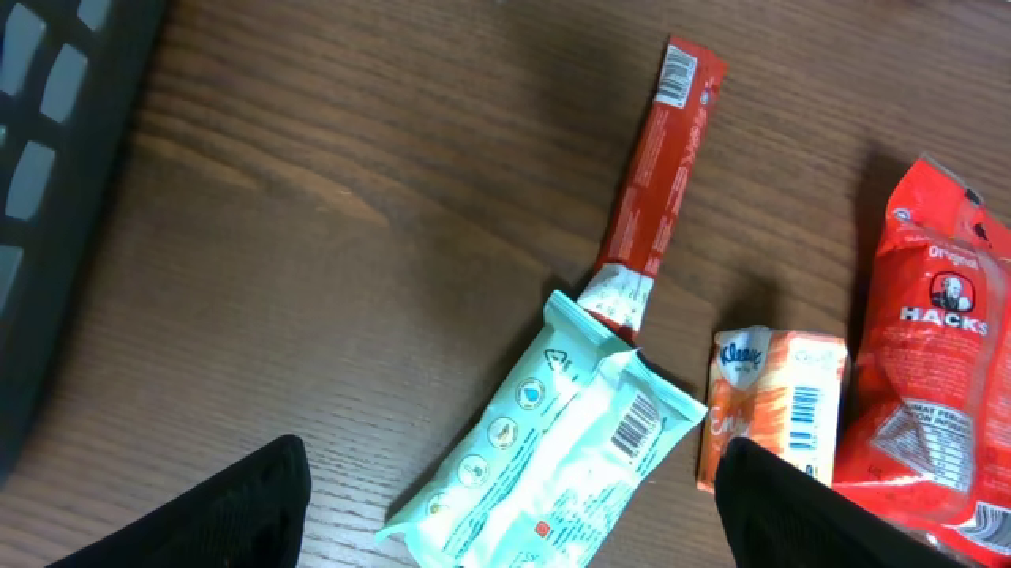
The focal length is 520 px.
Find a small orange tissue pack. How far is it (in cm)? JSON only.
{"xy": [774, 401], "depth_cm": 19.4}
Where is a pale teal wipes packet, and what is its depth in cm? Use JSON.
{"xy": [553, 459], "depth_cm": 20.9}
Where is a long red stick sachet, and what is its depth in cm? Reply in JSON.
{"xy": [656, 158], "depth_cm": 24.0}
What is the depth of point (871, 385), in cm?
22.9
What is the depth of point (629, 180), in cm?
24.0
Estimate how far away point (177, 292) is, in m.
0.22
